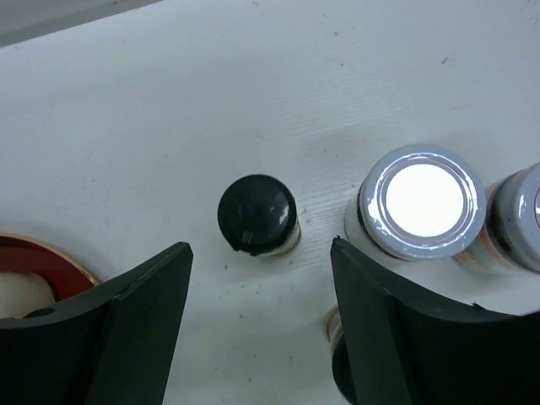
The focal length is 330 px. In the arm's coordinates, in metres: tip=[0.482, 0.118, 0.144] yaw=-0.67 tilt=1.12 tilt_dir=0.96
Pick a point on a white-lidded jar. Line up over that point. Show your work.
White-lidded jar: pixel (417, 208)
Where the gripper would land: (266, 252)
Error right in the picture ≈ 0.076 m
Error up in the picture ≈ 0.021 m
Picture right, in the arm's axes = (cos(yaw), sin(yaw)) = (cos(-0.67), sin(-0.67)) = (0.784, -0.621)
Picture up, in the arm's axes = (-sin(yaw), cos(yaw)) = (0.621, 0.784)
Move = error right · picture right + error up · picture up = 0.076 · (0.784, -0.621) + 0.021 · (0.621, 0.784) = (0.073, -0.031) m
Target = tip + move = (0.482, 0.118) + (0.073, -0.031) = (0.555, 0.087) m
Length of the move = √(0.073² + (-0.031)²) = 0.079 m
Already lined up (within 0.02 m)? 0.079 ≥ 0.02, so no
